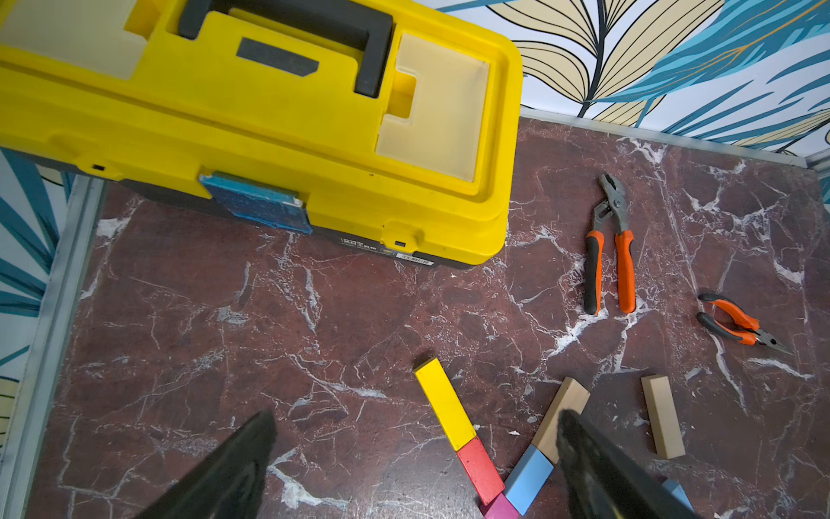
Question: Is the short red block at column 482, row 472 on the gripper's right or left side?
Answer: Right, judging by the image.

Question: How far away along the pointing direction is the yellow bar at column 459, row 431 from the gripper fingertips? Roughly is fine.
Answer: 6 in or so.

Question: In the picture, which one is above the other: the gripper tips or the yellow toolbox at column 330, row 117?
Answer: In the picture, the yellow toolbox at column 330, row 117 is above the gripper tips.

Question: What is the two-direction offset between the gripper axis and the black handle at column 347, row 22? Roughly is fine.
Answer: To line the gripper up with the black handle at column 347, row 22 in its own frame, it should move 2 in to the left and 5 in up.

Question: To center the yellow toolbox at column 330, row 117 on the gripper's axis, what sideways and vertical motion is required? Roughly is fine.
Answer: The gripper should go 2 in to the left and 3 in up.

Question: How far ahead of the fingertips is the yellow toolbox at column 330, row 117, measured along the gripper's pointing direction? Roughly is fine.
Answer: Approximately 6 in.

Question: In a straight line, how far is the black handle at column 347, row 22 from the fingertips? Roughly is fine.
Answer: approx 9 in

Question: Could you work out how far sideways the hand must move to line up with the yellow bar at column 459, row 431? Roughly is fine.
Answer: Roughly 2 in to the right.

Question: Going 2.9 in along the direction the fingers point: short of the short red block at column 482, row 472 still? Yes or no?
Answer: Yes

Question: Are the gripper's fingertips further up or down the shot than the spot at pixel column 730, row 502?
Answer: In the shot, the gripper's fingertips appear further up.

